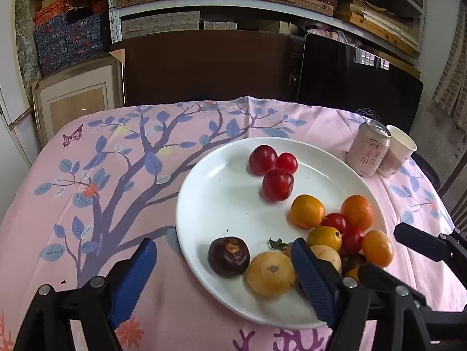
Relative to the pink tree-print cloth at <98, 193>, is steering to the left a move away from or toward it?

toward

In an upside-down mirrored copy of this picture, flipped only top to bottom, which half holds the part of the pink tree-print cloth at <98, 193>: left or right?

left

